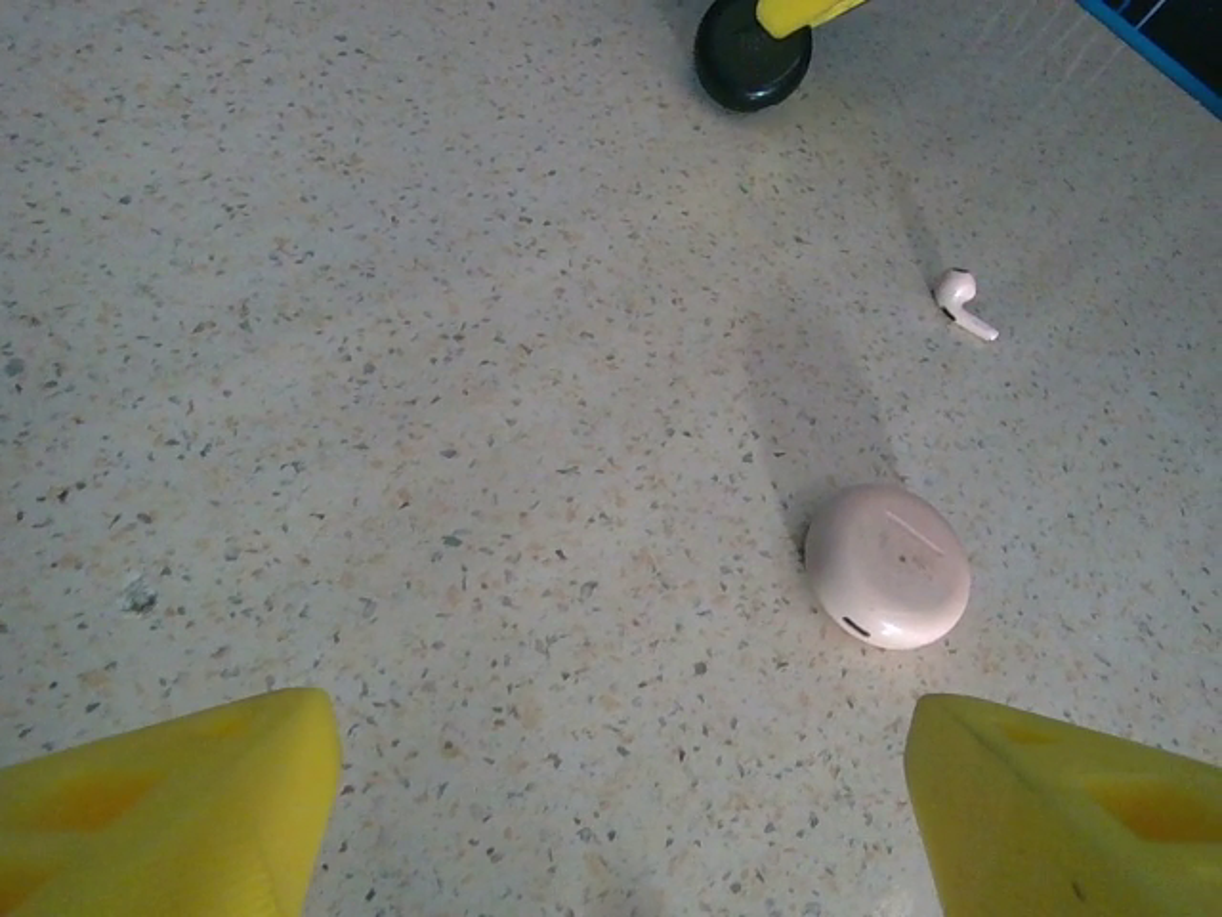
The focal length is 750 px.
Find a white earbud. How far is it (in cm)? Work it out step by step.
Position in the image: (957, 285)
Edges: (947, 272), (975, 335)
Apparent size = √((975 - 947)² + (335 - 272)²) = 69 px
Physical size ≈ 2.8 cm
Distance = focal length × physical size / apparent size = 750 × 2.8 / 69 = 30.4 cm
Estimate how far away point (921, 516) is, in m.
0.219
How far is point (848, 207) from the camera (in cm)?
31.8
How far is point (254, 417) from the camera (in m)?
0.198
